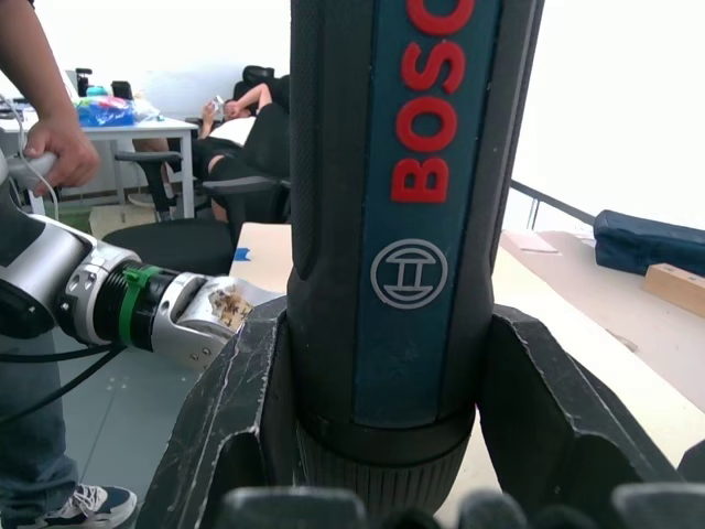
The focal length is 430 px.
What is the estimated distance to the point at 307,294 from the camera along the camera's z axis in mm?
70

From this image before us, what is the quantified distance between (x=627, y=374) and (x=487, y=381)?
370 mm

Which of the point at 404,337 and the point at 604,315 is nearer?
the point at 404,337

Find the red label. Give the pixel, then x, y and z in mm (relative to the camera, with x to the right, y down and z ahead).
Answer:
(445, 125), at (12, -18, 59)

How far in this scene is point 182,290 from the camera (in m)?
0.264

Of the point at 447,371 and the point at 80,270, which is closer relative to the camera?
the point at 447,371

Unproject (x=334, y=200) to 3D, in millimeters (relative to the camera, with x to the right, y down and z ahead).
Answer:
(-3, -9, 63)

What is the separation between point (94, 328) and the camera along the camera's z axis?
26.7 centimetres

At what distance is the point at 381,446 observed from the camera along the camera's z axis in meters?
0.078

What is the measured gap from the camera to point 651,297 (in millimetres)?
542

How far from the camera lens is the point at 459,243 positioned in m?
0.065

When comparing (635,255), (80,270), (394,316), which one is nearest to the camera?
(394,316)

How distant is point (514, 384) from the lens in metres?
0.071

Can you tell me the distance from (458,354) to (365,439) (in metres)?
0.023

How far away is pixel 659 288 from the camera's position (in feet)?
1.776

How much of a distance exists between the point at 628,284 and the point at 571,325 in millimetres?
186

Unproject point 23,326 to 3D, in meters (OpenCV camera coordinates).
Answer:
(-0.199, 0.040, 0.258)
